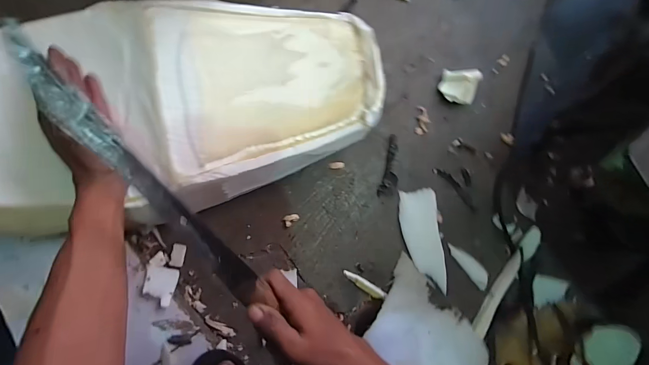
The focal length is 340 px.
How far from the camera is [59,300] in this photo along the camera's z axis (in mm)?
297

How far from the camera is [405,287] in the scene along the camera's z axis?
1.841 feet

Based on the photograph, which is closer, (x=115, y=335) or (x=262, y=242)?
(x=115, y=335)

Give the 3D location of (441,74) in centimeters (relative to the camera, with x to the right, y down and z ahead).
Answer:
(19.5, -18.0, 56.3)

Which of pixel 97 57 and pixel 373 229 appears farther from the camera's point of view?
pixel 373 229

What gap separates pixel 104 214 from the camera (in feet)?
1.154

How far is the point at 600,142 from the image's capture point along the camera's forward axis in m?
0.555

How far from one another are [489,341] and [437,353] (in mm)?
108

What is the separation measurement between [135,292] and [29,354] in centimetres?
24.0

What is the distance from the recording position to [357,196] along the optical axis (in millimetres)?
564

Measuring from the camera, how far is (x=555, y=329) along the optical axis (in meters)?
0.595

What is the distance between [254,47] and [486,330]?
586 millimetres

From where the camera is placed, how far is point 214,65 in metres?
0.421

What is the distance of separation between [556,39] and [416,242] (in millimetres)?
429

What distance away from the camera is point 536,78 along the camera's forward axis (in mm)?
596

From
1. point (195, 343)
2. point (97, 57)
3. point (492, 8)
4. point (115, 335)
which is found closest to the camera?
point (115, 335)

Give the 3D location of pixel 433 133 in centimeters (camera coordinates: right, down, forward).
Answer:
(18.6, -8.4, 57.2)

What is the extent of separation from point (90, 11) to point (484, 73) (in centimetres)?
59.1

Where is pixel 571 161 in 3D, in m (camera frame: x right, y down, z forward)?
(0.445, -0.039, 0.609)

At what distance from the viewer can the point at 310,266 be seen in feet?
1.832

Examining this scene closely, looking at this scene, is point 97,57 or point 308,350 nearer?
point 308,350

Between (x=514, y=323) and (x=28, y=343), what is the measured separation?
2.192ft

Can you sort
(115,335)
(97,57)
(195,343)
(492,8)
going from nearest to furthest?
1. (115,335)
2. (97,57)
3. (195,343)
4. (492,8)
